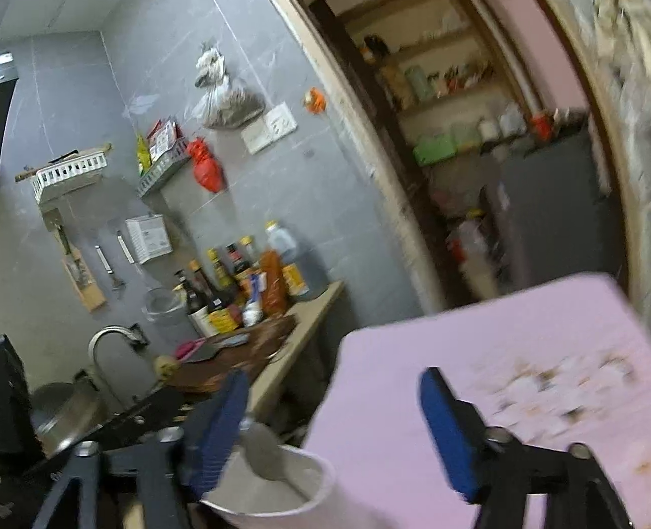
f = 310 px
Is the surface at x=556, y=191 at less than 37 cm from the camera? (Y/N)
N

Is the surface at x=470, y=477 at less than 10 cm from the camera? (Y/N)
Y

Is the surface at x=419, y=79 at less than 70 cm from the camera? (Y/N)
N

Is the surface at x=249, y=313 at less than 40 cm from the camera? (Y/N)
N

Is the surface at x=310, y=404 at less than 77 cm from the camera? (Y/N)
N

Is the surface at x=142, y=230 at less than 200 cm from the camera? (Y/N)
Y

